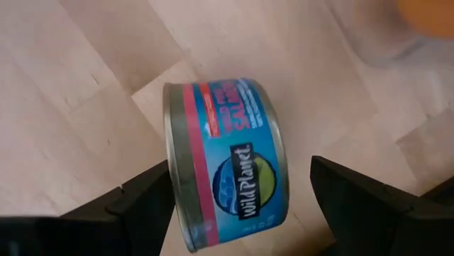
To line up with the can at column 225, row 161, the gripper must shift left.
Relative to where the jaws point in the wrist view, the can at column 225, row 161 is 0.016 metres up.
